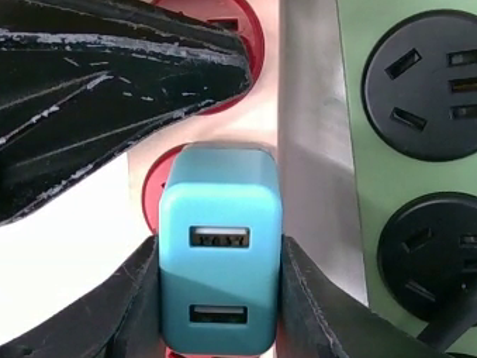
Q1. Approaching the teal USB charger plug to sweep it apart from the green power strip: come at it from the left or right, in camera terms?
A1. Right.

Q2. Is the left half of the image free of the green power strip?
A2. Yes.

